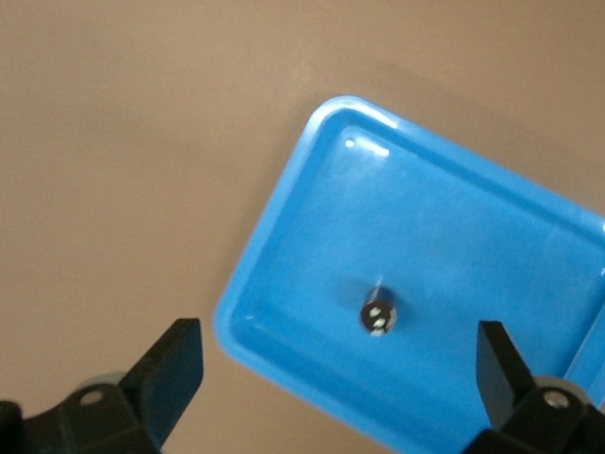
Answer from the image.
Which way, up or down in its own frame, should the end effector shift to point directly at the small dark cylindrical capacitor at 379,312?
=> Down.
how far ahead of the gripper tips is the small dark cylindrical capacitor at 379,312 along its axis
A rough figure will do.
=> Roughly 22 centimeters.
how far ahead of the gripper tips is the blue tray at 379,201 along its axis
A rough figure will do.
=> Roughly 27 centimeters.
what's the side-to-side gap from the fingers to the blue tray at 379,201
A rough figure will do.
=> Right 2 centimeters.
